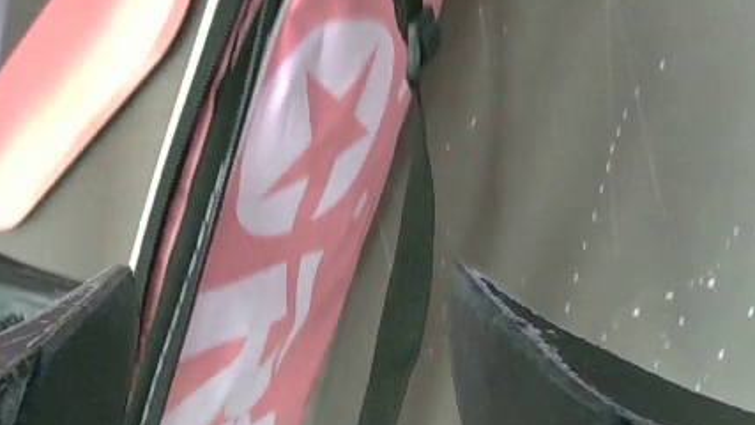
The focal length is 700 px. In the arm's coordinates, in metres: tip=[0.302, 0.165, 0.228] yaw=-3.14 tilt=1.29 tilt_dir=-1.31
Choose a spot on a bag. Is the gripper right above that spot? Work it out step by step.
Bag: at (319, 32)
Going straight down, the gripper lands at: (626, 345)
Gap right in the picture ≈ -0.034 m
Gap up in the picture ≈ 0.094 m
Picture right, in the arm's axes = (cos(yaw), sin(yaw)) = (cos(-3.14), sin(-3.14)) = (-1.000, -0.002)
Picture up, in the arm's axes = (-sin(yaw), cos(yaw)) = (0.002, -1.000)
Move = gap right × picture right + gap up × picture up = -0.034 × (-1.000, -0.002) + 0.094 × (0.002, -1.000) = (0.034, -0.094) m
Target = tip + move = (0.302, 0.165) + (0.034, -0.094) = (0.336, 0.071) m
Distance to move = √(0.034² + (-0.094)²) = 0.100 m
Lined up (within 0.02 m)? 0.100 ≥ 0.02, so no
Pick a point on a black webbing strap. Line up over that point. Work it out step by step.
Black webbing strap: at (409, 293)
Going straight down, the gripper lands at: (626, 345)
Gap right in the picture ≈ -0.113 m
Gap up in the picture ≈ 0.035 m
Picture right, in the arm's axes = (cos(yaw), sin(yaw)) = (cos(-3.14), sin(-3.14)) = (-1.000, -0.002)
Picture up, in the arm's axes = (-sin(yaw), cos(yaw)) = (0.002, -1.000)
Move = gap right × picture right + gap up × picture up = -0.113 × (-1.000, -0.002) + 0.035 × (0.002, -1.000) = (0.113, -0.035) m
Target = tip + move = (0.302, 0.165) + (0.113, -0.035) = (0.415, 0.130) m
Distance to move = √(0.113² + (-0.035)²) = 0.118 m
Lined up before moving (within 0.02 m)? 0.118 ≥ 0.02, so no
